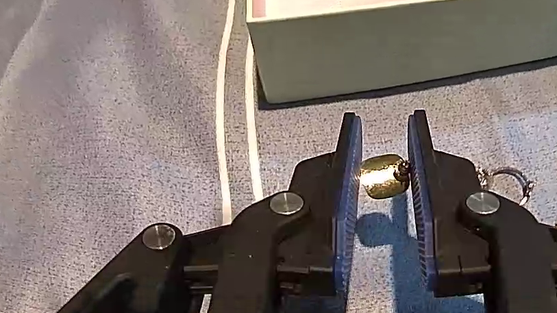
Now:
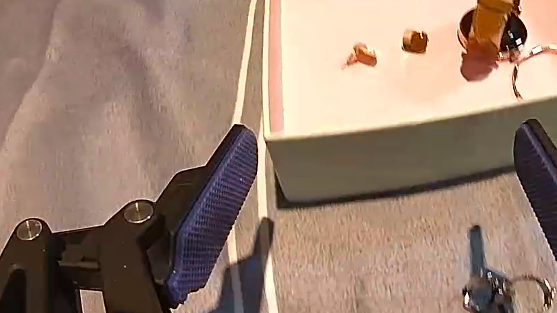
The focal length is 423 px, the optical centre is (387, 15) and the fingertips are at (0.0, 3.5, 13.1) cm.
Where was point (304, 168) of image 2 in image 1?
[285, 58]
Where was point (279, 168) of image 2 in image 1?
[260, 60]
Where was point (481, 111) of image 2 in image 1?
[447, 0]
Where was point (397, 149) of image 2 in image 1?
[372, 39]
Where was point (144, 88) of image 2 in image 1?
[138, 17]
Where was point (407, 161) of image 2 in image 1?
[383, 56]
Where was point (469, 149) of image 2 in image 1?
[441, 42]
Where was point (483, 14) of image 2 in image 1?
out of view
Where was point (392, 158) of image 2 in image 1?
[368, 48]
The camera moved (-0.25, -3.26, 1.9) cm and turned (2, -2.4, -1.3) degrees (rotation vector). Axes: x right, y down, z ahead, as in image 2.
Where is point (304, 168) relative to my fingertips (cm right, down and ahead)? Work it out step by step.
Same point in image 1: (285, 58)
Lens distortion: too large to triangulate
Estimated depth ≈ 14.3 cm
Right of the camera ≈ -3.0 cm
Down from the camera ≈ 5.5 cm
From the fingertips = (right, down, depth) - fingertips = (-3.0, 5.5, 14.3) - (0.0, 3.5, 13.1) = (-3.0, 2.0, 1.2) cm
Between the fingers? no
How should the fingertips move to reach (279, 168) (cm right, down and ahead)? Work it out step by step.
Same point in image 1: (260, 60)
Lens distortion: too large to triangulate
Estimated depth ≈ 14.0 cm
Right of the camera ≈ -3.9 cm
Down from the camera ≈ 5.4 cm
From the fingertips = (right, down, depth) - fingertips = (-3.9, 5.4, 14.0) - (0.0, 3.5, 13.1) = (-3.9, 1.9, 0.9) cm
Between the fingers? no
